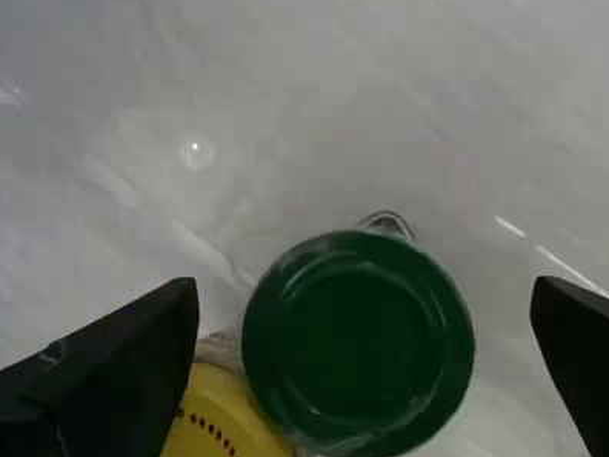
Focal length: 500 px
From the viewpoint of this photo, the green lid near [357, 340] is 96 mm away.
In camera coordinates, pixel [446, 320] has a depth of 93 mm.
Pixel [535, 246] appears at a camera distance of 195 mm.
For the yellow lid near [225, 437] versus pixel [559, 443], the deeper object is pixel [559, 443].
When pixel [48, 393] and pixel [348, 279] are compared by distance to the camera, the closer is pixel [48, 393].
